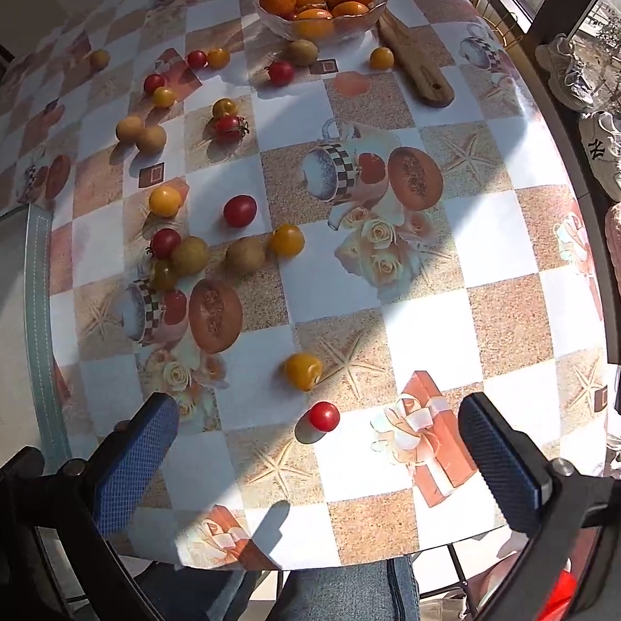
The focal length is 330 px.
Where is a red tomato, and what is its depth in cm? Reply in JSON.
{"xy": [239, 211], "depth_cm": 21.5}
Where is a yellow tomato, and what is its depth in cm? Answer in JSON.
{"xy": [302, 367], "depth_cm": 20.3}
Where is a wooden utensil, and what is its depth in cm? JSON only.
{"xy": [434, 91], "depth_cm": 22.3}
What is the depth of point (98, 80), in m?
0.26
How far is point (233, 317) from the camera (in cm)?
22.6
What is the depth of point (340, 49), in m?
0.24
